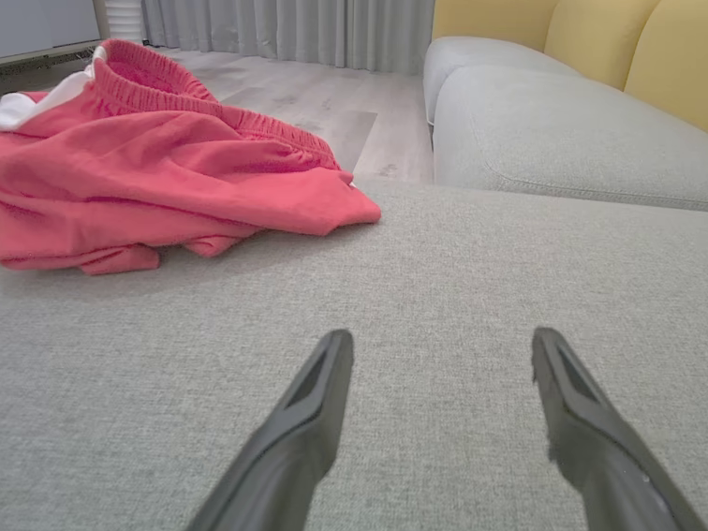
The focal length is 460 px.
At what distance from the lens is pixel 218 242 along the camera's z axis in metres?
0.277

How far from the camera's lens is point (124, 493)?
16.3cm

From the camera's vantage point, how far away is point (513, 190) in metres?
0.604

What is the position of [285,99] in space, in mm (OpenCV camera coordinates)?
(-332, -835, 2488)

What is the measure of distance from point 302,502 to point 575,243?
11.54 inches

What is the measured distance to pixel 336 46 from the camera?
3573 mm

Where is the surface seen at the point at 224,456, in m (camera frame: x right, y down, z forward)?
(-0.047, 0.070, 0.173)

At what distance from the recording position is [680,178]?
582 mm

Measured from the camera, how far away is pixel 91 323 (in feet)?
0.784

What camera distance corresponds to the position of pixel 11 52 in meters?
2.143

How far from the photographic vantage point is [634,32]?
141.9 centimetres

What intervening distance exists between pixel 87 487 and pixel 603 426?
172mm

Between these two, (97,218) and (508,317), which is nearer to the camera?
(508,317)

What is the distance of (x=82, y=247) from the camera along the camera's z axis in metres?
0.258

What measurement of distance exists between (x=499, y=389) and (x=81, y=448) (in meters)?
0.163

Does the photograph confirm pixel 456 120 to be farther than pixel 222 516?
Yes

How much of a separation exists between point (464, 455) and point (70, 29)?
293.9 centimetres

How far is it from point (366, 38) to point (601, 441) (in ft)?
12.599

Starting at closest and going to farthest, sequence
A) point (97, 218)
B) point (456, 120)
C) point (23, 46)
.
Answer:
point (97, 218)
point (456, 120)
point (23, 46)

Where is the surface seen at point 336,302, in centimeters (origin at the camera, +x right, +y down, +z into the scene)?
(-0.8, 2.0, 24.6)

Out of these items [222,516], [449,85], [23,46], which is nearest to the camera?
[222,516]

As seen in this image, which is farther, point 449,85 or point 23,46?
point 23,46

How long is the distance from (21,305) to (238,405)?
13.8cm
